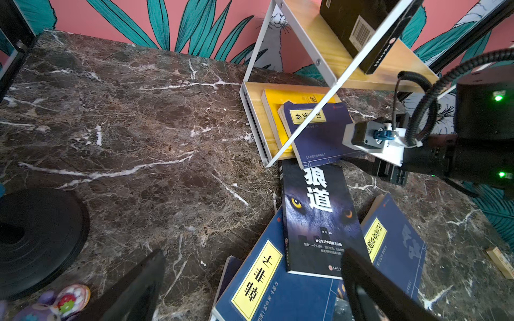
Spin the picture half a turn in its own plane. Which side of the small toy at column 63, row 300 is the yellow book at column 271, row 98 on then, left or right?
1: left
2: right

1

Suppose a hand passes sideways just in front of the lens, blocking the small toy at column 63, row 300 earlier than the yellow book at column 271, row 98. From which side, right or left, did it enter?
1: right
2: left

2

